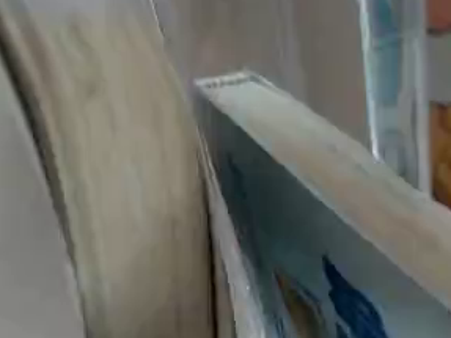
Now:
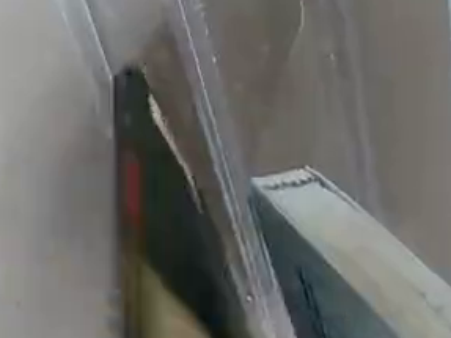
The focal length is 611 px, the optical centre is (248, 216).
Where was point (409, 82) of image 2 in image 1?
[341, 14]
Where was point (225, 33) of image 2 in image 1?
out of view
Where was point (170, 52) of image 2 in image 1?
out of view
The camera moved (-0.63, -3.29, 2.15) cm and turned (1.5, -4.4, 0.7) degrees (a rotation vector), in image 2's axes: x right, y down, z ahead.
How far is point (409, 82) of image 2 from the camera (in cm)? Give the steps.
Match in image 1: (341, 14)
Lens distortion: small
Corrected for the turn = (341, 14) rotated by (-1.5, 4.4, -0.7) degrees = (386, 27)
Disparity in y = 27 - 82 = -55 px
Pixels from centre = 27 - 216 = -189 px
Depth = (focal length * move down - pixels from centre * move ahead) / disparity = (611 * (-3.29) - (-189) * 2.15) / (-55) = (-2010.19 - (-406.35)) / (-55) = -1603.84 / (-55) = 29.2 cm
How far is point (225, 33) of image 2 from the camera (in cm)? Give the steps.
Match in image 1: out of view, so can't triangulate
Depth by eye ~ 26.9 cm
